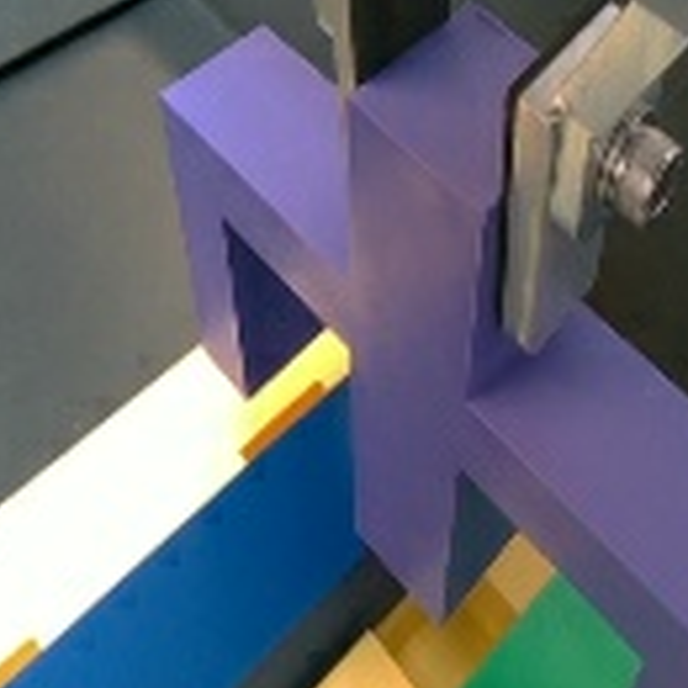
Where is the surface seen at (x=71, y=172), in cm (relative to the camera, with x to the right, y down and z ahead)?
(-13.0, -6.2, 41.3)

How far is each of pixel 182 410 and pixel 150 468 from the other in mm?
18

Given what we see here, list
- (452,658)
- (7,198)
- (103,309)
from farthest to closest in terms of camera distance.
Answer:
(7,198), (103,309), (452,658)

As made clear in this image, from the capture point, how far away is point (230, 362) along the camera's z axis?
0.786 feet

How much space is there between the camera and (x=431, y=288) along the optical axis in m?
0.148

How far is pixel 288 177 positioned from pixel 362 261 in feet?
0.114

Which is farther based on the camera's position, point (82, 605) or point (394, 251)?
point (82, 605)

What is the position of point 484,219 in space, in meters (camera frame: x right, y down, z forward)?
(0.022, -0.015, 0.130)

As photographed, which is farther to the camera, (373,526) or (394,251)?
(373,526)

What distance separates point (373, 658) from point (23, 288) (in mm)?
229

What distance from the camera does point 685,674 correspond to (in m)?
0.135

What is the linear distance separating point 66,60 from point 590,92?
1.310 feet

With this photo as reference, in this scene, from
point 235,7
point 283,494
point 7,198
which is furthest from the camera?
point 235,7

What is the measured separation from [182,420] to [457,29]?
0.148 metres

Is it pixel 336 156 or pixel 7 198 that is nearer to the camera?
pixel 336 156

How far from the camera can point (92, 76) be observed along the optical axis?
0.452 metres

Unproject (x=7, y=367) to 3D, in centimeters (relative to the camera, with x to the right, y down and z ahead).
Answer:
(-13.7, 0.8, 35.2)

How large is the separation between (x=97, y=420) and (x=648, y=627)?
248 millimetres

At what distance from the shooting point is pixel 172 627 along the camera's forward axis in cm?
20.2

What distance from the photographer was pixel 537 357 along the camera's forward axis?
0.528ft

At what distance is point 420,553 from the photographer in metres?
0.197

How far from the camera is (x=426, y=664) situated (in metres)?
0.244

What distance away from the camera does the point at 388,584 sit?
0.229 m
